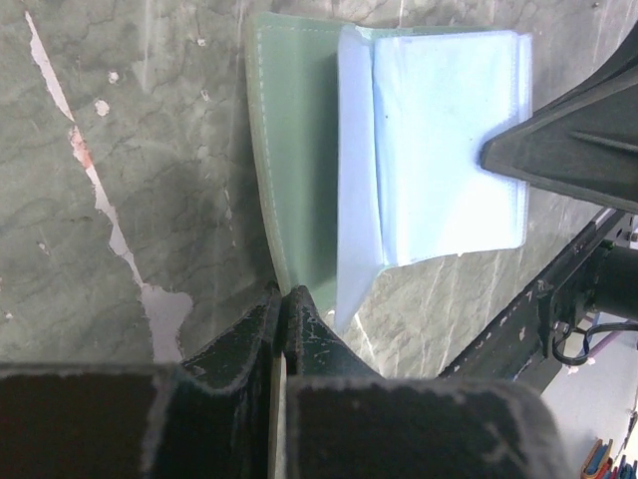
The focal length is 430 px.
Q1. Length of the straight line joining the surface at (47,239) and the surface at (86,107)? Use centimeters. Leave out the unit.
A1. 3.6

Q2. How far off is the surface at (427,62) from whoever took this picture? Use centimeters. Leave out the unit.
A2. 17.5

Q3. Guess how far the surface at (325,116) is from the lens. Use centimeters. Leave out the unit.
A3. 16.4

Q4. What distance is the surface at (85,288) from the camera at? Use centimeters. Leave out the unit.
A4. 12.0

Q5. How far does the camera sit from the surface at (359,354)? Use centimeters. Leave out the unit.
A5. 21.0

Q6. Along the viewing direction, how far away is the surface at (86,107)? Use centimeters. Leave out the unit.
A6. 11.1

